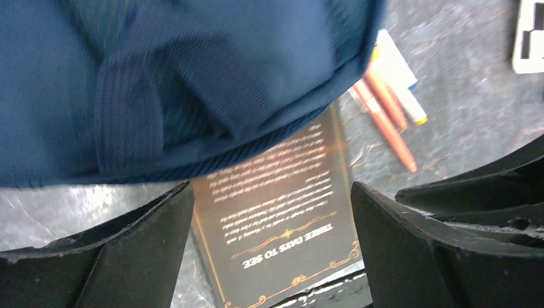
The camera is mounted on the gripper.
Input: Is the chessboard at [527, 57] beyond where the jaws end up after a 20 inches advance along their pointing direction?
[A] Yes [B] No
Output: [B] No
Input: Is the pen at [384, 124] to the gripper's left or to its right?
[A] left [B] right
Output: [B] right
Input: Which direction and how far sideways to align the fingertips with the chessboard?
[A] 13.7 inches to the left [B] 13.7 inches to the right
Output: [B] 13.7 inches to the right
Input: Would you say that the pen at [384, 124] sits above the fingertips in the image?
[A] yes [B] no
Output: [A] yes
